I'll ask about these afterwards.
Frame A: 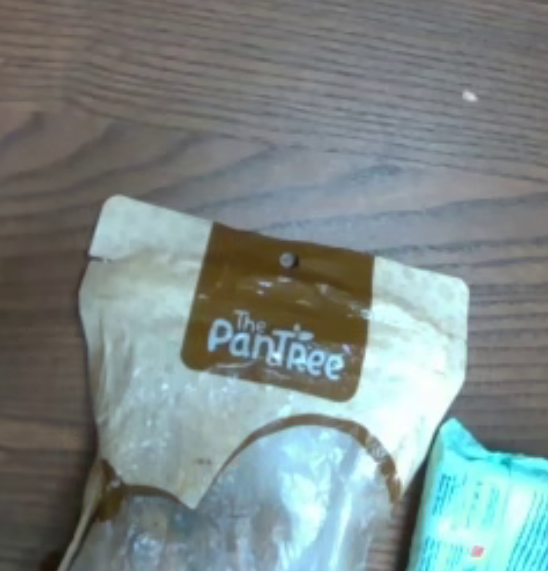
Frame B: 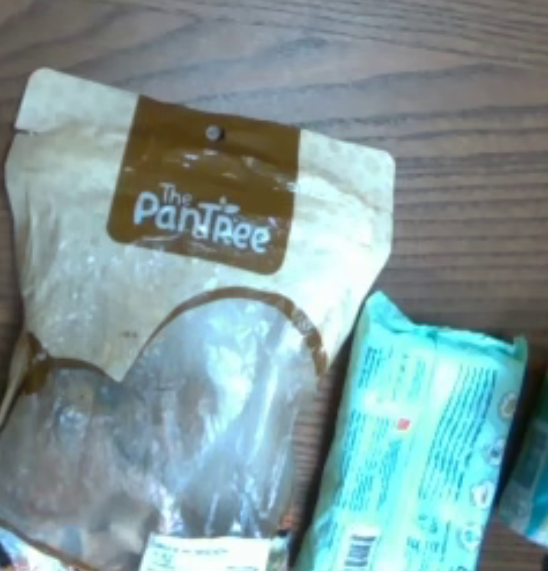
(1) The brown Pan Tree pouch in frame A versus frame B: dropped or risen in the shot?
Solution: dropped
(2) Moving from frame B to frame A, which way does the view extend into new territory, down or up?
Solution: up
